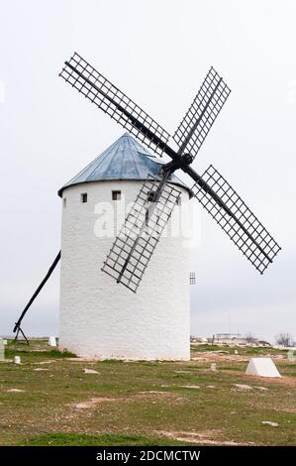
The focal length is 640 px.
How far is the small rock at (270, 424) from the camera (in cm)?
1245.3
